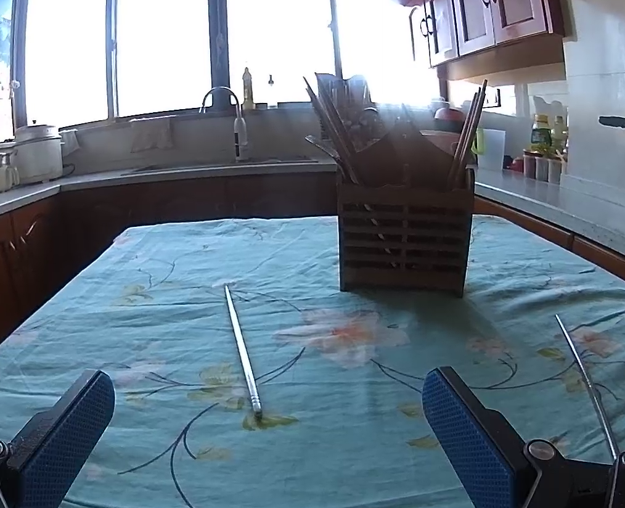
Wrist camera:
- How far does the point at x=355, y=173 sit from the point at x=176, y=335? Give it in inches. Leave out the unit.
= 9.4
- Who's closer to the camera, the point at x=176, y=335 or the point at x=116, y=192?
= point at x=176, y=335
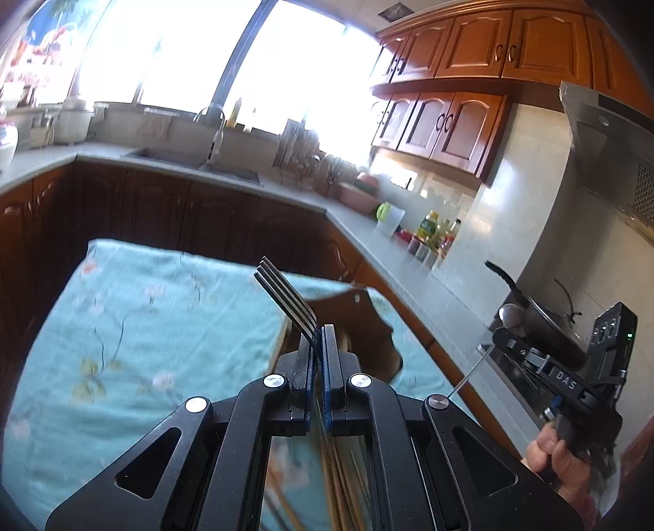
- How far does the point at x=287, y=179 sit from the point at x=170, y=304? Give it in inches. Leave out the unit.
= 52.6
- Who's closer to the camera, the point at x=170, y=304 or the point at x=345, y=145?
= point at x=170, y=304
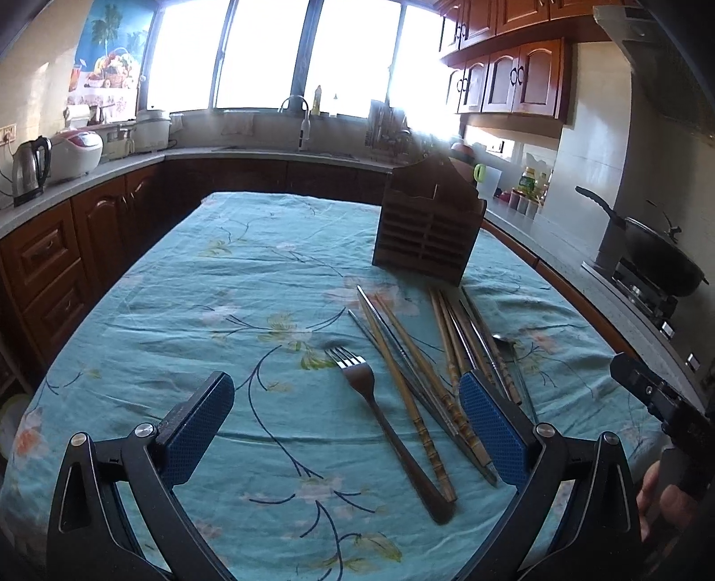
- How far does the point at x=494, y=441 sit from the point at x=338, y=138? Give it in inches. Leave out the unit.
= 74.8
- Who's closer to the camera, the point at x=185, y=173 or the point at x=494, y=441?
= point at x=494, y=441
